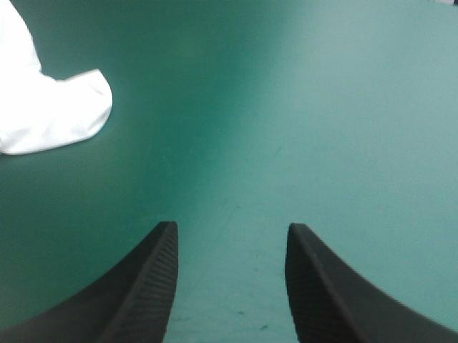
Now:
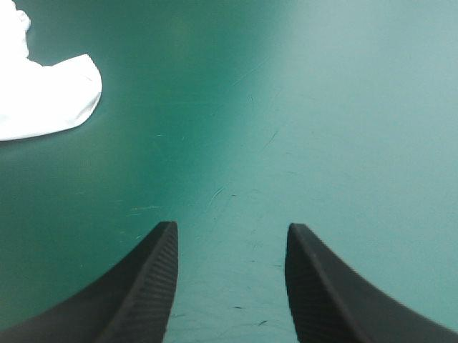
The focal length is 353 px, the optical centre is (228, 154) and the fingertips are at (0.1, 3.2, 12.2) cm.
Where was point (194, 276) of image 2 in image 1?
[199, 282]
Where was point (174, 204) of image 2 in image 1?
[181, 214]
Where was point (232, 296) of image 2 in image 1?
[235, 302]
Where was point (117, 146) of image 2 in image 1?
[127, 156]
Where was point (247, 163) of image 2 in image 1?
[252, 177]
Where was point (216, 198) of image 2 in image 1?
[221, 209]
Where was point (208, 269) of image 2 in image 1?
[212, 276]
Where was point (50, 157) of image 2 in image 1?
[64, 167]
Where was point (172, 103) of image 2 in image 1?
[180, 116]
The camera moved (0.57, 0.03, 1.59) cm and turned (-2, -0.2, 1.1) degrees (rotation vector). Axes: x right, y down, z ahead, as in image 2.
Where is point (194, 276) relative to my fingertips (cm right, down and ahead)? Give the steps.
Match in image 1: (199, 282)
Lens distortion: small
Without the rotation = (199, 282) rotated by (2, 0.2, -1.1) degrees = (203, 269)
Shift in x = 203 - 194 = 9 px, too small to triangulate
Depth ≈ 25.8 cm
Right of the camera = (x - centre x) * depth / focal length = (194 - 228) * 25.8 / 353 = -2.5 cm
Down from the camera = (y - centre y) * depth / focal length = (276 - 154) * 25.8 / 353 = 8.9 cm
Offset = (right, down, depth) - fingertips = (-2.5, 8.9, 25.8) - (0.1, 3.2, 12.2) = (-2.6, 5.7, 13.6) cm
Would the fingertips close on that exact spot? no
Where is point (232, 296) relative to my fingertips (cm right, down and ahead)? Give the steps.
Match in image 1: (235, 302)
Lens distortion: small
Without the rotation = (235, 302) rotated by (2, 0.2, -1.1) degrees = (239, 288)
Shift in y = 288 - 296 = -8 px, too small to triangulate
Depth ≈ 25.1 cm
Right of the camera = (x - centre x) * depth / focal length = (232 - 228) * 25.1 / 353 = 0.3 cm
Down from the camera = (y - centre y) * depth / focal length = (296 - 154) * 25.1 / 353 = 10.1 cm
Offset = (right, down, depth) - fingertips = (0.3, 10.1, 25.1) - (0.1, 3.2, 12.2) = (0.2, 6.9, 12.9) cm
Would the fingertips close on that exact spot? no
